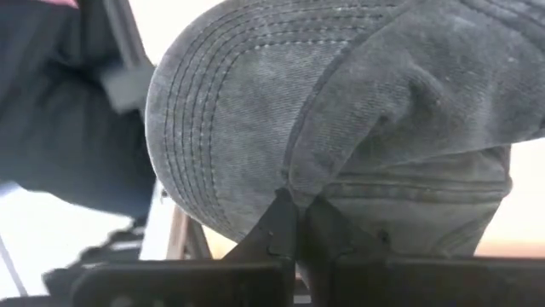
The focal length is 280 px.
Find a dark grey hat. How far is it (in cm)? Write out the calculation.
Position in the image: (329, 97)
Edge pixels: (146, 116), (536, 127)
Span in the image = sqrt((536 - 146)**2 + (127 - 116)**2) = 390 px
Real span ~ 13.3 cm
Depth = focal length * real span / span in the image = 280 * 13.3 / 390 = 9.5 cm
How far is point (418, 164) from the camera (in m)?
0.098
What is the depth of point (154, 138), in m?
0.105
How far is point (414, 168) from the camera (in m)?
0.098
